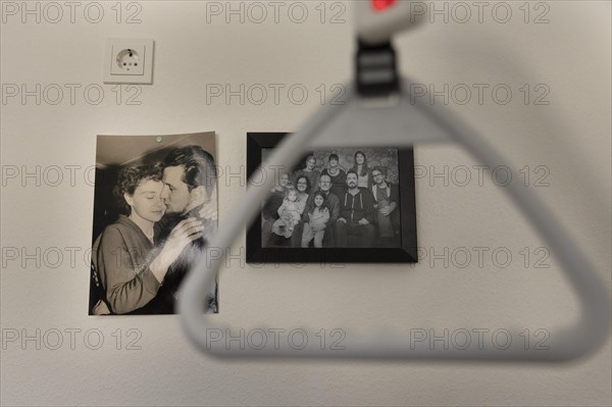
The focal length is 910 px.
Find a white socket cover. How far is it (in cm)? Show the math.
Location: (129, 61)
Opposite edges: (104, 64), (152, 58)
Size in pixels = √((152 - 104)² + (64 - 58)²) = 48 px
Actual size ≈ 8.2 cm
Distance = focal length × actual size / size in pixels = 910 × 8.2 / 48 = 155.5 cm
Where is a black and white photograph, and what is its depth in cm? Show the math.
Location: (150, 219)
Opposite edges: (130, 313), (168, 136)
Size in pixels = √((168 - 130)² + (313 - 136)²) = 181 px
Actual size ≈ 29.9 cm
Distance = focal length × actual size / size in pixels = 910 × 29.9 / 181 = 150.3 cm
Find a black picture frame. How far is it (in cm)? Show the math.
Location: (335, 253)
Opposite edges: (257, 216), (414, 231)
Size in pixels = √((414 - 257)² + (231 - 216)²) = 158 px
Actual size ≈ 25.6 cm
Distance = focal length × actual size / size in pixels = 910 × 25.6 / 158 = 147.4 cm
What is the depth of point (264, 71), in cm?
155.5
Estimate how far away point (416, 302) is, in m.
1.479
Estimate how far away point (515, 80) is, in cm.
155.5
